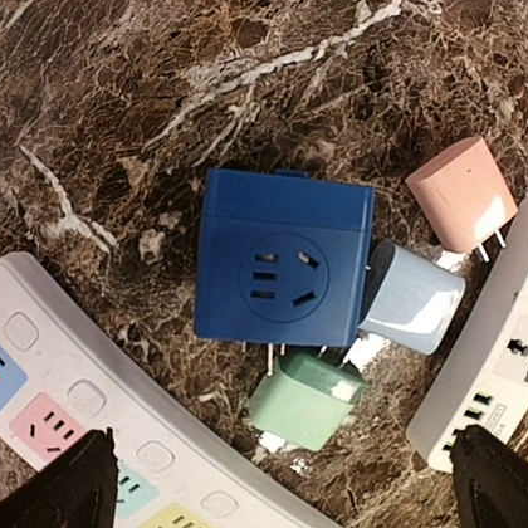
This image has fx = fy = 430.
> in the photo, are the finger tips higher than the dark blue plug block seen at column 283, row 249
No.
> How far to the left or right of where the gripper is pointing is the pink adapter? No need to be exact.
3 inches right.
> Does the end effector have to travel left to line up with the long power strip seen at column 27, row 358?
Yes.
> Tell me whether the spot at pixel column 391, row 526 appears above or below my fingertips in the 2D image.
Below.
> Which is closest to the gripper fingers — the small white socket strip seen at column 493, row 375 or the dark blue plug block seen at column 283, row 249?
The dark blue plug block.
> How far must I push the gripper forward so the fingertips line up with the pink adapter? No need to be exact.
5 inches.
